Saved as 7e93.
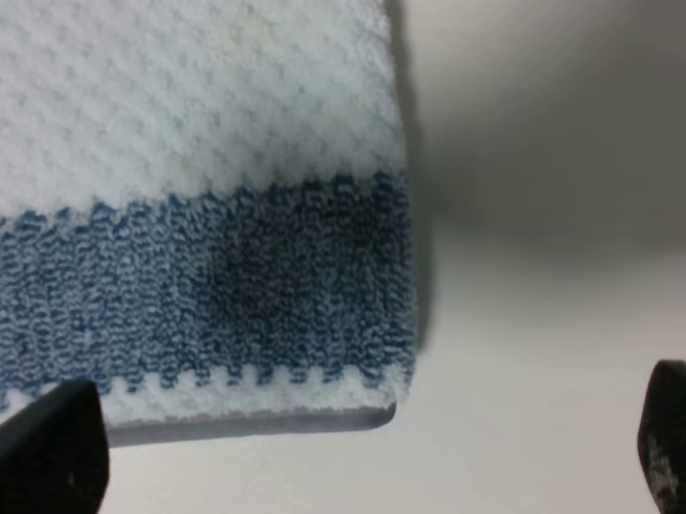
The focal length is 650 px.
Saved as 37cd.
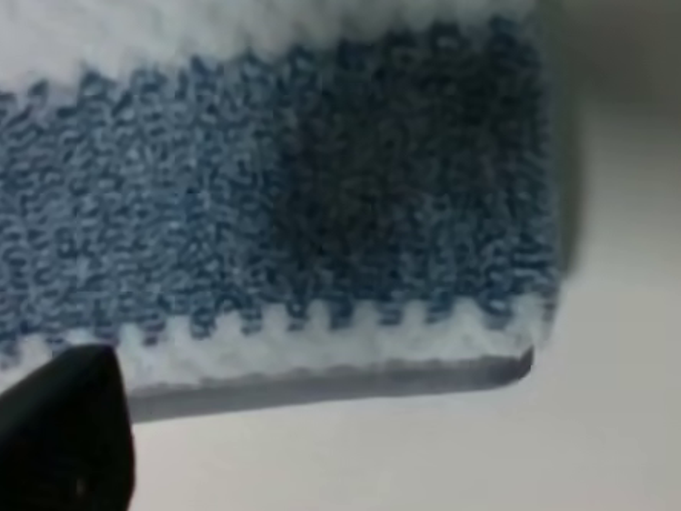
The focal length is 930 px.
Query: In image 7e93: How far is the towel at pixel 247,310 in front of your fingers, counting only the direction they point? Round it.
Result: approx. 0.04 m
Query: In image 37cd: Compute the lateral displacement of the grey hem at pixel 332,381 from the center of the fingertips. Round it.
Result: left: 0.03 m
